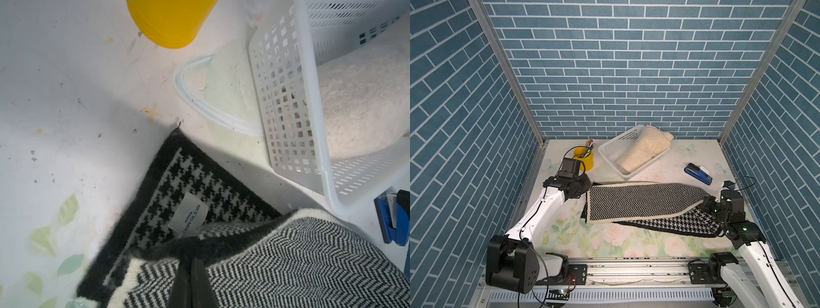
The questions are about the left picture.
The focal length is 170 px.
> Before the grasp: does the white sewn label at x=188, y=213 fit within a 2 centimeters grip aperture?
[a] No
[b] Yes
[a] No
